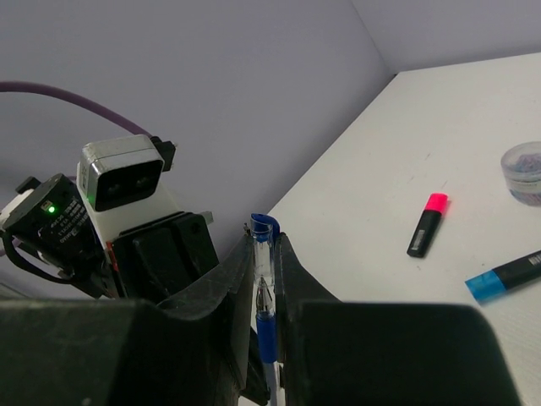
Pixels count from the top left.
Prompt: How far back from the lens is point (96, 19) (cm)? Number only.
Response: 62.7

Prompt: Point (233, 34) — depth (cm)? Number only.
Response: 73.5

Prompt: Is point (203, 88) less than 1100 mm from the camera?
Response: Yes

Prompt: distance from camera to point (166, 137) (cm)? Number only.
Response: 73.1

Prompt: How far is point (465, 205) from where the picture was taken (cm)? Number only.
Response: 46.2

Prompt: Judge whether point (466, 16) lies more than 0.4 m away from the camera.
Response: Yes

